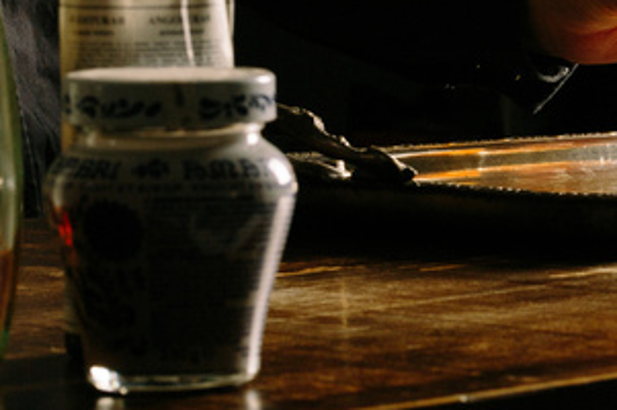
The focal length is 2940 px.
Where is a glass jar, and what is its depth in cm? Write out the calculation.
Location: (171, 224)
Opposite edges: (167, 388), (175, 68)
Size in pixels = sqrt((175 - 167)^2 + (388 - 68)^2) = 320 px
Physical size: about 10.2 cm
Depth = focal length * physical size / size in pixels = 2940 * 10.2 / 320 = 93.7 cm
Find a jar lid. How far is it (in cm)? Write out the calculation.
Location: (169, 97)
Opposite edges: (64, 101), (275, 95)
Size in pixels = sqrt((275 - 64)^2 + (101 - 95)^2) = 211 px
Physical size: about 6.7 cm
Depth = focal length * physical size / size in pixels = 2940 * 6.7 / 211 = 93.4 cm
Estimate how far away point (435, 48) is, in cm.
169.4
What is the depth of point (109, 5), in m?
0.967
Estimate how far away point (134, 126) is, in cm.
92.7
